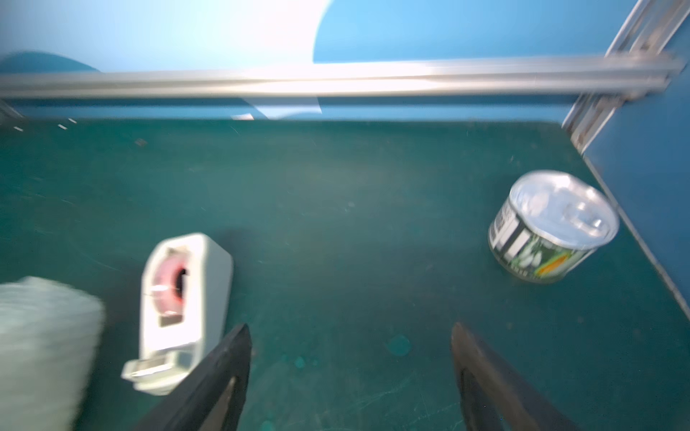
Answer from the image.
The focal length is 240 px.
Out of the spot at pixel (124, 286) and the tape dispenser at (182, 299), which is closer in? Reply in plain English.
Of the spot at pixel (124, 286) and the tape dispenser at (182, 299), the camera is closer to the tape dispenser at (182, 299).
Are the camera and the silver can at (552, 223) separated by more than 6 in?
Yep
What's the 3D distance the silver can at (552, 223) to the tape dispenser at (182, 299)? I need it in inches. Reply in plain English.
Measured in 3D, the distance from the silver can at (552, 223) to the tape dispenser at (182, 299) is 12.9 in.
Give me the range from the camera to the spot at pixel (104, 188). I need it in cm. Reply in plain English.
From where the picture was taken, the spot at pixel (104, 188) is about 37.9 cm away.
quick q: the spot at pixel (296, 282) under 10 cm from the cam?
Nope
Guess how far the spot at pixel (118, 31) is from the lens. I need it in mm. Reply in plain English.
The spot at pixel (118, 31) has a depth from the camera of 399 mm.
